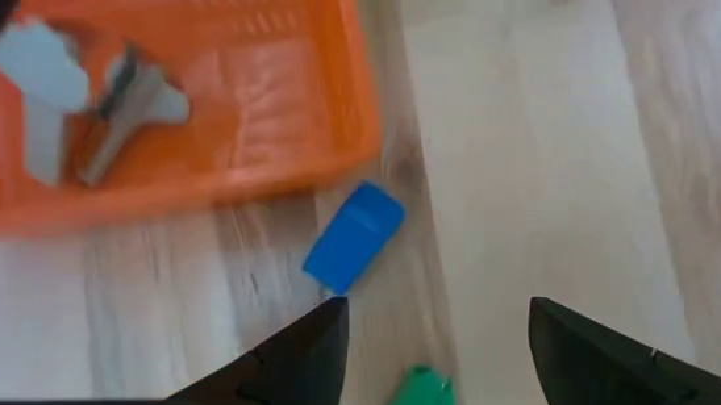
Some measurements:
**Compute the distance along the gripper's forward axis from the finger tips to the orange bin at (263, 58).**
8.2 centimeters.

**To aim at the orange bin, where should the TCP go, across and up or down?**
Left: 6.4 centimeters; up: 6.6 centimeters.

